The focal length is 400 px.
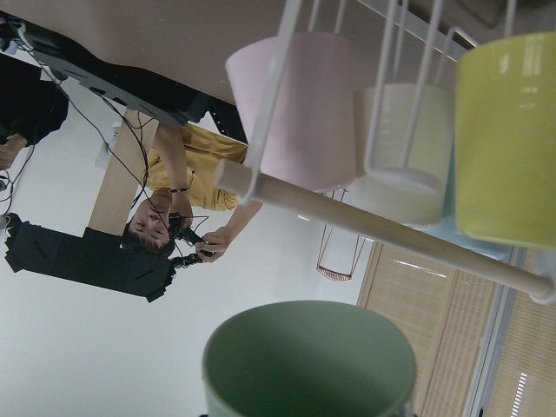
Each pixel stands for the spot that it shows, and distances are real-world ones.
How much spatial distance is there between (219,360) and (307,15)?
29.1cm

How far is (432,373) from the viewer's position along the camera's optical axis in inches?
40.38

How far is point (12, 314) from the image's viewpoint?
2159mm

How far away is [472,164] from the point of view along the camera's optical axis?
18.7 centimetres

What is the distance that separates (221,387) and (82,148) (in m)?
2.313

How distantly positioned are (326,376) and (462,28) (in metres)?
0.265

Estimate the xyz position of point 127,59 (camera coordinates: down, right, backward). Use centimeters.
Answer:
(-20.7, -20.7, -55.2)

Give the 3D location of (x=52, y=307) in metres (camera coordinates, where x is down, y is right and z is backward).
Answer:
(0.534, -1.241, -2.215)

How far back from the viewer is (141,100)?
0.626 meters

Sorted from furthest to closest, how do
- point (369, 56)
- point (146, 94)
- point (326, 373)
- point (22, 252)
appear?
point (22, 252) > point (146, 94) > point (369, 56) > point (326, 373)

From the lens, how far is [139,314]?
2.364 meters

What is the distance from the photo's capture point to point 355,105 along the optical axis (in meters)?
0.252

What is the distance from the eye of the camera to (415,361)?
0.148 meters

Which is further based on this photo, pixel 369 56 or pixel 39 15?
pixel 39 15

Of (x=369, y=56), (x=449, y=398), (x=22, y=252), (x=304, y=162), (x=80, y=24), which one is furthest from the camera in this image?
(x=22, y=252)

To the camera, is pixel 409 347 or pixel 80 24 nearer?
pixel 409 347

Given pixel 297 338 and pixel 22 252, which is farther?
pixel 22 252

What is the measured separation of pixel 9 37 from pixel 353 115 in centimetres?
79.1

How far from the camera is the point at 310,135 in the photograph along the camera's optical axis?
0.222m

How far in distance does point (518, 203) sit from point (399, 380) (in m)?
0.089

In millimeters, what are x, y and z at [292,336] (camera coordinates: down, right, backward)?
(57, 6, -183)

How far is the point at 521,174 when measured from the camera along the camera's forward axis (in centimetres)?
17.0

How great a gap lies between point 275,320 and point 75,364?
2526 mm
